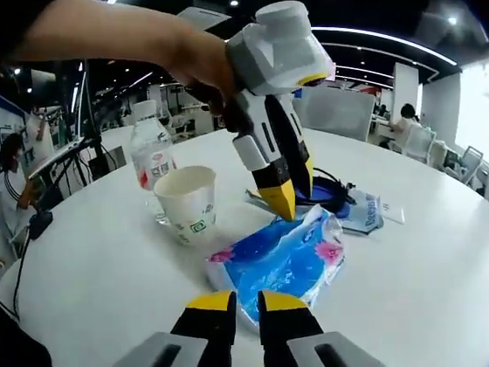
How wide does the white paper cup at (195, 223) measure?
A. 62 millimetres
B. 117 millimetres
A.
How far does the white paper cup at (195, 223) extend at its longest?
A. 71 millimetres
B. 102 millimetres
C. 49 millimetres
B.
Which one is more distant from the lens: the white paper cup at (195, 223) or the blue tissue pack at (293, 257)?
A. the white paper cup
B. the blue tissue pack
A.
